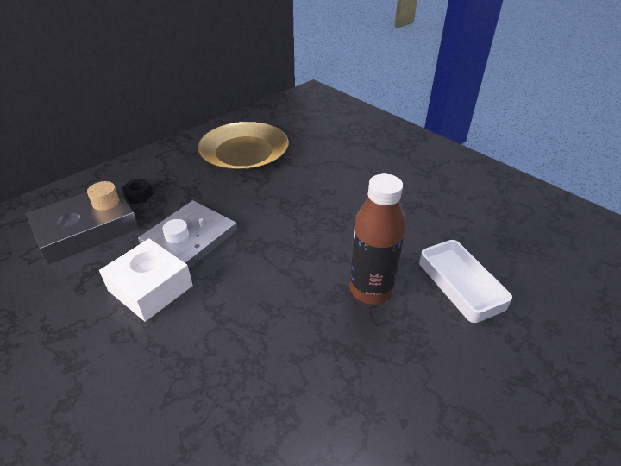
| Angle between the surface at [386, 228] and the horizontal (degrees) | 68 deg |
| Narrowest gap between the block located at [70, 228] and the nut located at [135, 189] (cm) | 0.8 cm |
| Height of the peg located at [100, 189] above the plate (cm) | 2.1 cm |
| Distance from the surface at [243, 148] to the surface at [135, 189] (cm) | 17.5 cm |
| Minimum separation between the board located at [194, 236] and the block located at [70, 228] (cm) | 2.6 cm |
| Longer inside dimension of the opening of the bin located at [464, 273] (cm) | 9.4 cm |
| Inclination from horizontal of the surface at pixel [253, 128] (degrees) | 28 deg |
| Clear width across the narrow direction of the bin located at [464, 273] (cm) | 4.4 cm |
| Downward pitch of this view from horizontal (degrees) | 42 deg |
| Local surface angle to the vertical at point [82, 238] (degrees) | 0 deg |
